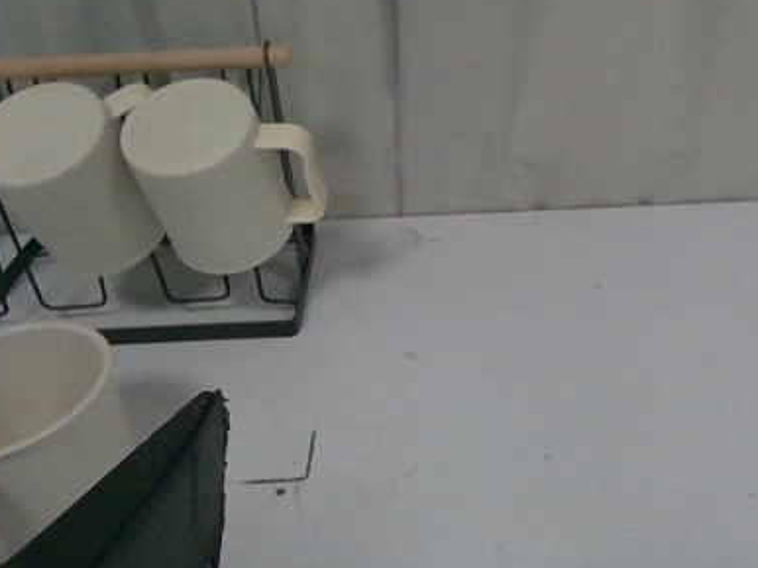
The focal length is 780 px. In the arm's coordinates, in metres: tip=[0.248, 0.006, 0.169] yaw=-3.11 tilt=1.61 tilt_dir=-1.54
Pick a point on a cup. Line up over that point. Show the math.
Cup: at (4, 417)
Going straight down, the gripper lands: below the image
Error right in the image ≈ -0.247 m
Error up in the image ≈ 0.230 m
Image right, in the arm's axes = (cos(yaw), sin(yaw)) = (cos(-3.11), sin(-3.11)) = (-1.000, -0.032)
Image up, in the arm's axes = (-sin(yaw), cos(yaw)) = (0.032, -1.000)
Move = error right · image right + error up · image up = -0.247 · (-1.000, -0.032) + 0.230 · (0.032, -1.000) = (0.254, -0.222) m
New position = tip + move = (0.248, 0.006) + (0.254, -0.222) = (0.502, -0.216) m
Distance to move = √(0.254² + (-0.222)²) = 0.337 m
Lined up before moving (within 0.02 m)? 0.337 ≥ 0.02, so no
